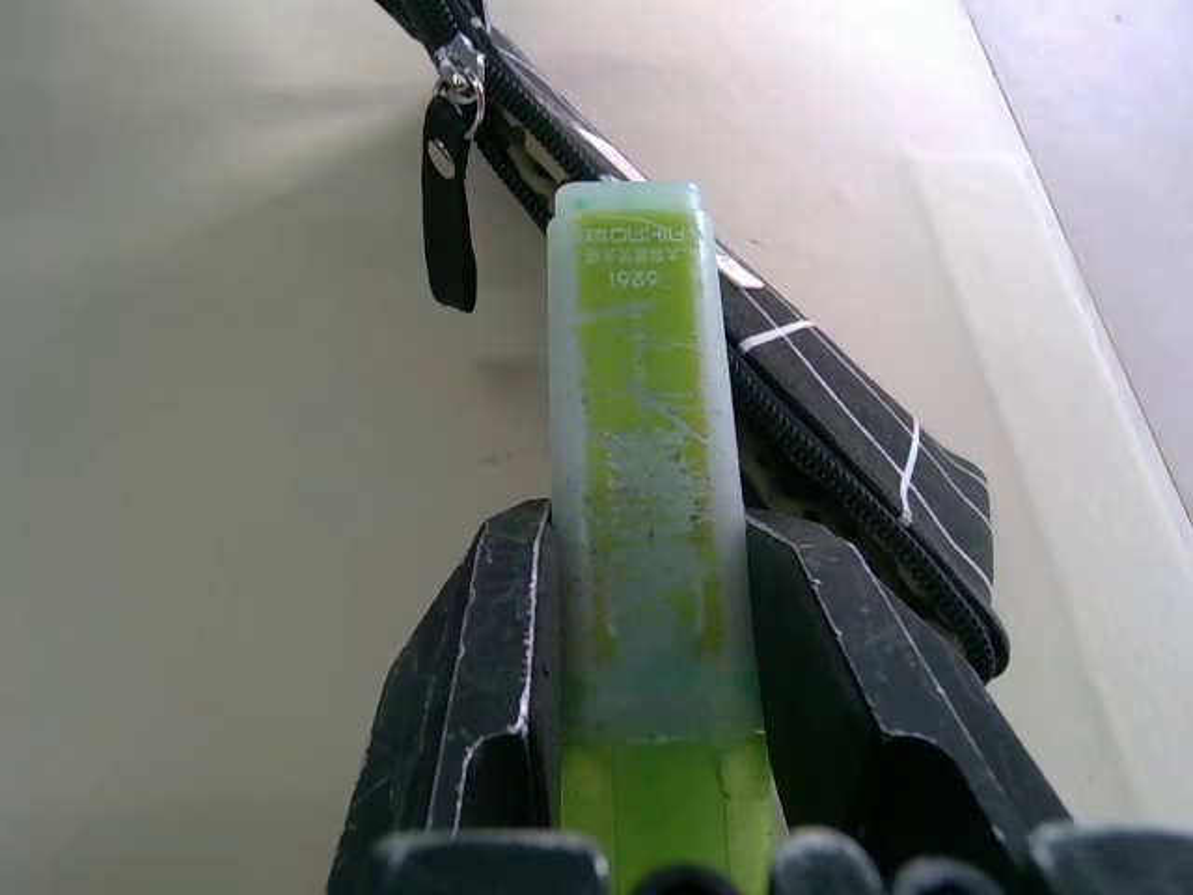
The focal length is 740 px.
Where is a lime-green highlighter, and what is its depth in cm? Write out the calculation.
Position in the image: (642, 483)
Edge pixels: (558, 541), (745, 535)
Span in the image = sqrt((745 - 558)^2 + (541 - 535)^2) = 187 px
Physical span ≈ 2.3 cm
Depth = focal length * physical span / span in the image = 740 * 2.3 / 187 = 9.1 cm
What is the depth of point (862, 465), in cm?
13.7
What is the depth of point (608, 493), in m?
0.090
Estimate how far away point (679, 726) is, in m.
0.082
